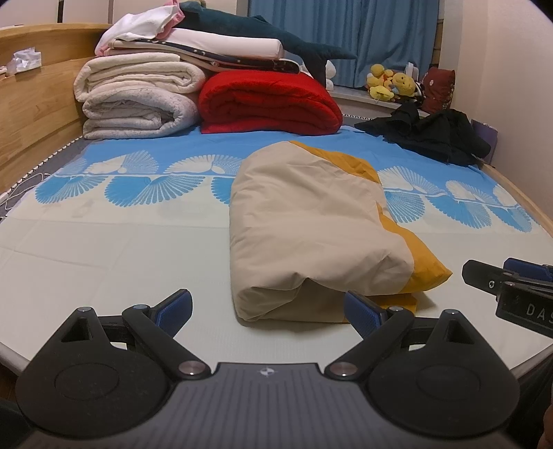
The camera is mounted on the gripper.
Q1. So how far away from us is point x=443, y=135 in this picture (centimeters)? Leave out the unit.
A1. 93.9

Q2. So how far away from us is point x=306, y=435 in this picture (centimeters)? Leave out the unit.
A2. 3.6

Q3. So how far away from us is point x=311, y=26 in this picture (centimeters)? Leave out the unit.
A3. 154.7

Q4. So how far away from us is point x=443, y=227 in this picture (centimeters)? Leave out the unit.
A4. 52.7

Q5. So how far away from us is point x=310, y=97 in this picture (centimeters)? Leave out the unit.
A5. 86.8

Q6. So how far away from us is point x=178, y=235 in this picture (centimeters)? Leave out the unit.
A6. 44.6

